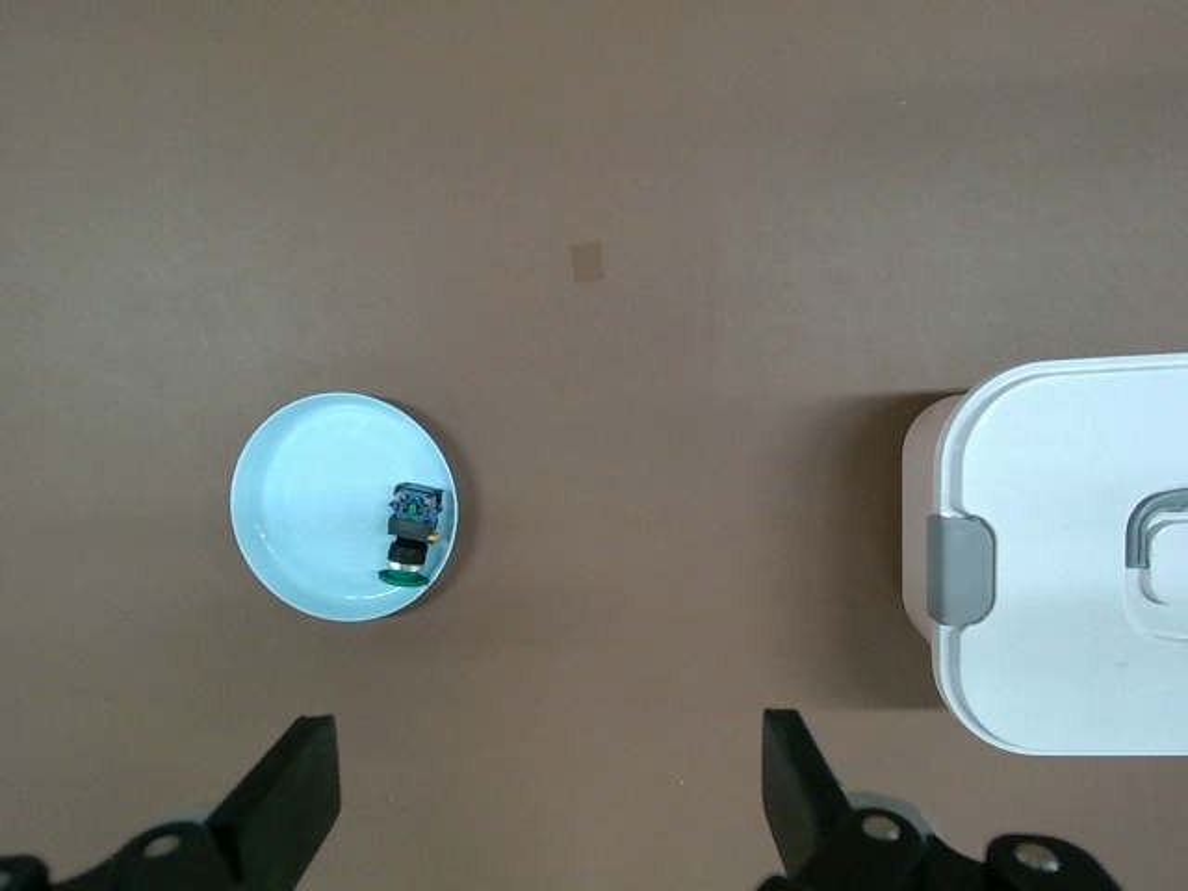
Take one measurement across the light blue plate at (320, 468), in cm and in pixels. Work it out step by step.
Real span ≈ 18.3 cm
Opposite edges: (265, 585), (422, 428)
Apparent span = √((422 - 265)² + (585 - 428)²) = 222 px
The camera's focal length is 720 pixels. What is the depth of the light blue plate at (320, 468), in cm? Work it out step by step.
Distance = focal length × real span / apparent span = 720 × 18.3 / 222 = 59.4 cm
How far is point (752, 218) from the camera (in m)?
0.549
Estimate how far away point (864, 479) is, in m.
0.563
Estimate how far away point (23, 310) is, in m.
0.587
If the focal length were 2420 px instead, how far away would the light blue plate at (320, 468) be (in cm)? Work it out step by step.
Distance = focal length × real span / apparent span = 2420 × 18.3 / 222 = 199.5 cm
